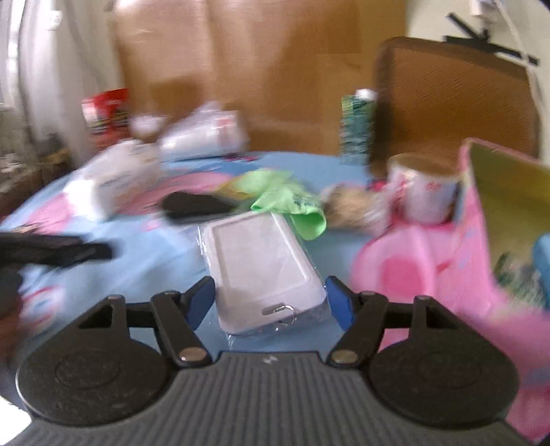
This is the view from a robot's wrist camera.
- Estimate the depth separation of the can at pixel (422, 192) relative to the pink tin box at pixel (481, 247). Tell me briefly.
- By about 4.8 inches.
- Estimate the depth separation of point (190, 162) relative to point (82, 226). Tell me briefly.
- By about 7.1 inches.
- Estimate the depth separation of point (316, 122) relative to point (485, 269). Tell me briefly.
- By about 15.6 inches.
- Estimate the depth separation of point (328, 247) relative to point (337, 297). Tell me briefly.
- By about 4.6 inches.
- In this photo, does point (169, 27) lie less than 39 inches from the point the shot was taken from?
- yes
